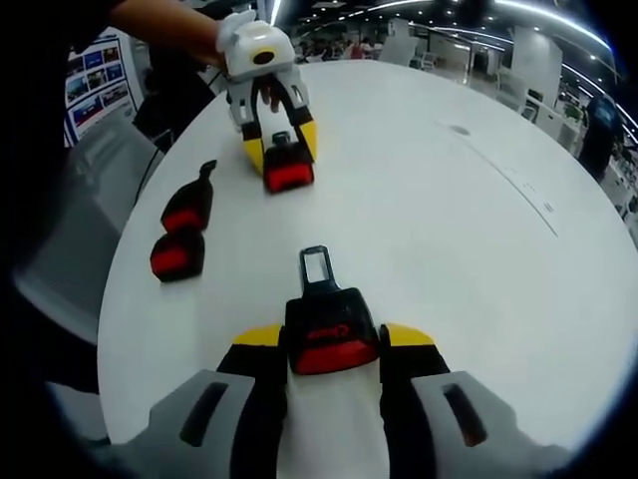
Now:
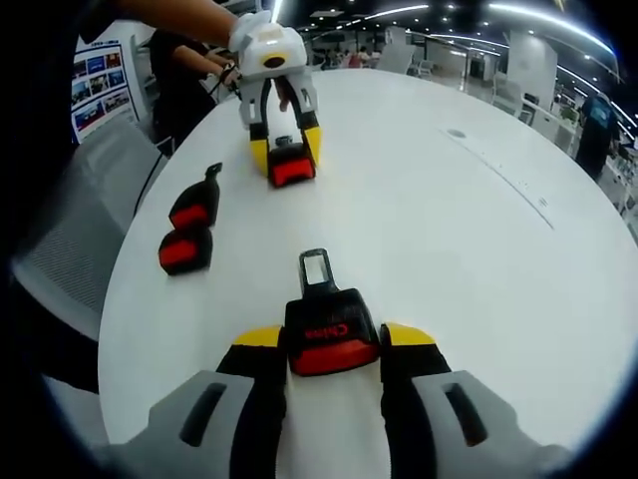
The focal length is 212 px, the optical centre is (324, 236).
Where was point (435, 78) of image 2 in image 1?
[438, 70]
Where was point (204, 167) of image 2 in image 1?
[199, 164]
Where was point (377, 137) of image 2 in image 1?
[377, 132]
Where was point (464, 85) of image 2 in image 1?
[467, 78]
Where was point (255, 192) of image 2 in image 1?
[250, 191]
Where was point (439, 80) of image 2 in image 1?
[442, 73]
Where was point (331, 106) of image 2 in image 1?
[330, 99]
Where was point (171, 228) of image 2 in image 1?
[164, 231]
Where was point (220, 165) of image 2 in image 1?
[215, 162]
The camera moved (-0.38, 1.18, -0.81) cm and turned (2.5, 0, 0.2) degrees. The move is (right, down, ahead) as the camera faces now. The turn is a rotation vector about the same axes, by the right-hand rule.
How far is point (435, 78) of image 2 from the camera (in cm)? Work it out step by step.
Match in image 1: (438, 70)
Lens distortion: too large to triangulate
Depth ~ 314.1 cm
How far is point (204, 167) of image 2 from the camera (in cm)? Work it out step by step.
Match in image 1: (199, 164)
Lens distortion: too large to triangulate
Depth ~ 31.1 cm
